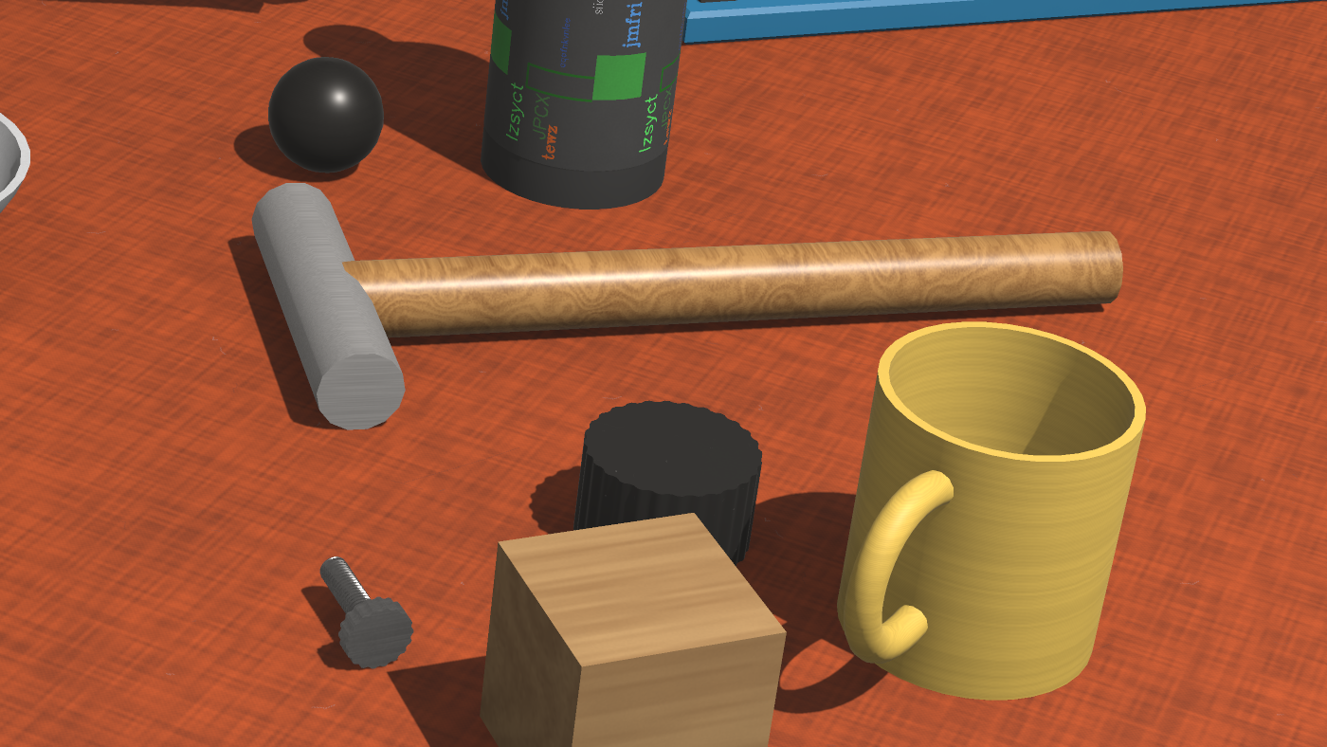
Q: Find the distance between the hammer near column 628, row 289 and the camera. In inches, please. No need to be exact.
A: 38 inches.
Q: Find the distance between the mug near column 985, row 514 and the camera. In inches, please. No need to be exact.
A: 31 inches.
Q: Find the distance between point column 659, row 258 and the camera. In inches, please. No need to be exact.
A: 38 inches.
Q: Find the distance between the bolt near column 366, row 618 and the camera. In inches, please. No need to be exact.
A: 31 inches.
